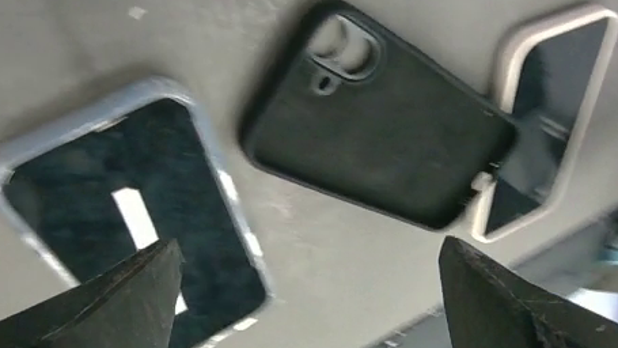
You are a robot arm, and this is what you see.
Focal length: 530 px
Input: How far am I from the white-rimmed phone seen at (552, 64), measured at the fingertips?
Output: 20.6 cm
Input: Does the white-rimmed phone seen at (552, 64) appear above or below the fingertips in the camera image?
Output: above
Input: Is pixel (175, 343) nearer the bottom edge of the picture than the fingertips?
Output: yes
